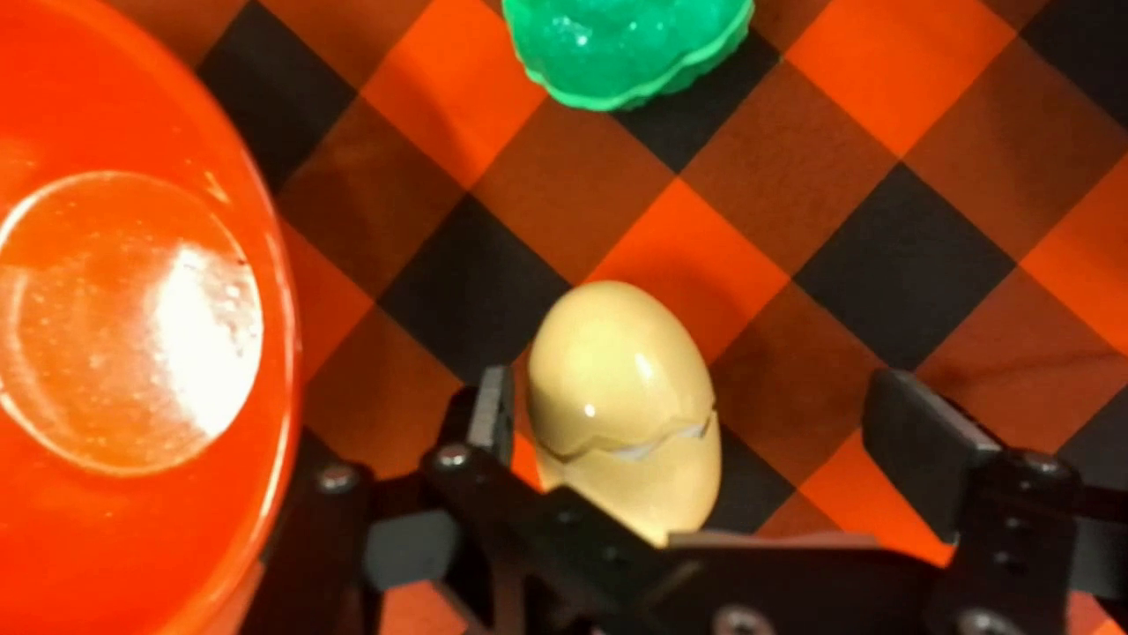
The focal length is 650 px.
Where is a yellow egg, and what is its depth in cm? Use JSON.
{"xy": [622, 369], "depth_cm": 13.9}
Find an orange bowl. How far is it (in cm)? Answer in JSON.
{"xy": [132, 565], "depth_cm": 16.3}
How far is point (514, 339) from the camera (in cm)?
17.6
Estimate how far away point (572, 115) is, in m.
0.170
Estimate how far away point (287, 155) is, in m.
0.178
